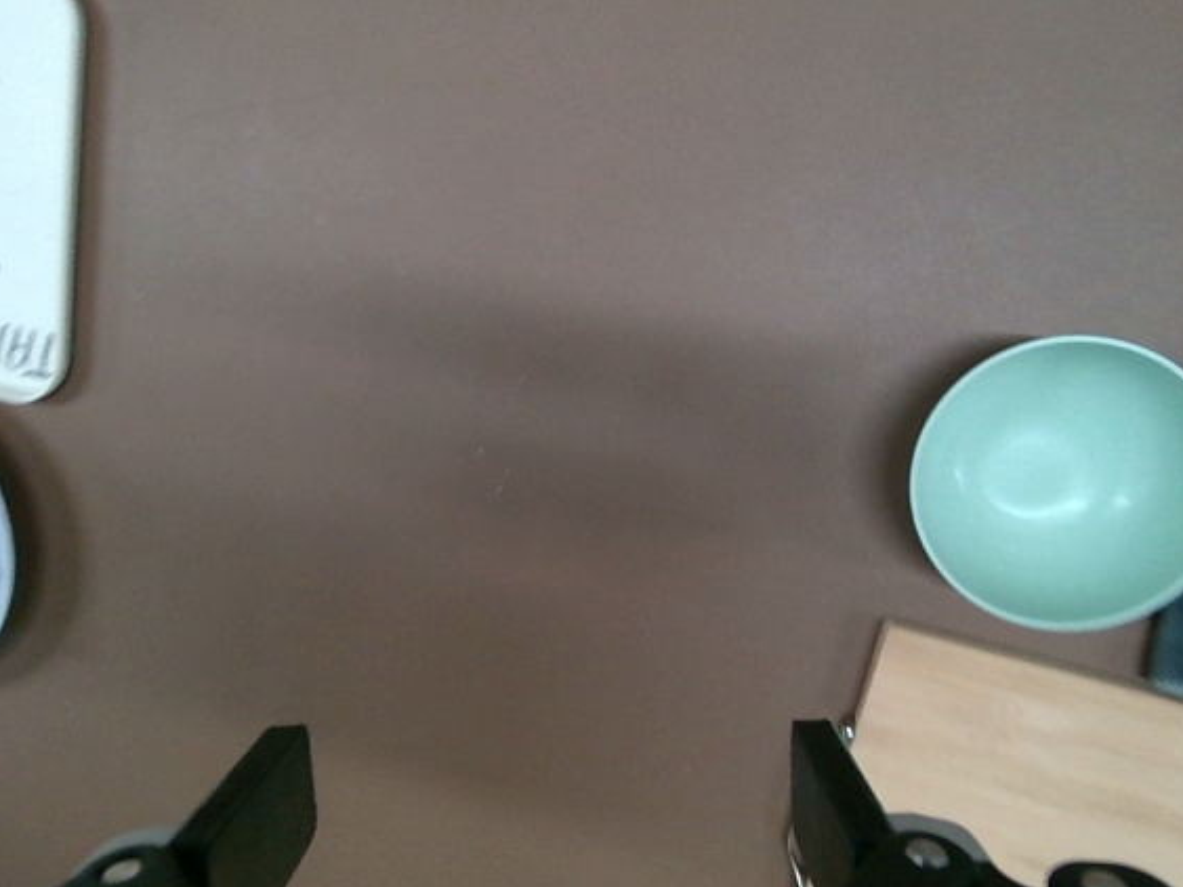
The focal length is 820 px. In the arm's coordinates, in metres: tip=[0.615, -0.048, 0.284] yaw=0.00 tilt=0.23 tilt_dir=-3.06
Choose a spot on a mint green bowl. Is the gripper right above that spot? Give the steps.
Mint green bowl: pixel (1076, 461)
Going straight down, the gripper lands at: (706, 475)
Error right in the image ≈ 0.182 m
Error up in the image ≈ 0.013 m
Image right, in the arm's axes = (cos(yaw), sin(yaw)) = (cos(0.00), sin(0.00)) = (1.000, 0.000)
Image up, in the arm's axes = (-sin(yaw), cos(yaw)) = (0.000, 1.000)
Move = error right * image right + error up * image up = 0.182 * (1.000, 0.000) + 0.013 * (0.000, 1.000) = (0.182, 0.013) m
Target = tip + move = (0.615, -0.048) + (0.182, 0.013) = (0.797, -0.035) m
Distance to move = sqrt(0.182^2 + 0.013^2) = 0.182 m
Lined up (within 0.02 m)? 0.182 >= 0.02, so no
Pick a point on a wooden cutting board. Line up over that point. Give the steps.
Wooden cutting board: pixel (1062, 766)
Going straight down, the gripper lands at: (706, 475)
Error right in the image ≈ 0.186 m
Error up in the image ≈ -0.147 m
Image right, in the arm's axes = (cos(yaw), sin(yaw)) = (cos(0.00), sin(0.00)) = (1.000, 0.000)
Image up, in the arm's axes = (-sin(yaw), cos(yaw)) = (0.000, 1.000)
Move = error right * image right + error up * image up = 0.186 * (1.000, 0.000) + (-0.147) * (0.000, 1.000) = (0.186, -0.147) m
Target = tip + move = (0.615, -0.048) + (0.186, -0.147) = (0.801, -0.195) m
Distance to move = sqrt(0.186^2 + (-0.147)^2) = 0.237 m
Lined up to begin with (within 0.02 m)? 0.237 >= 0.02, so no
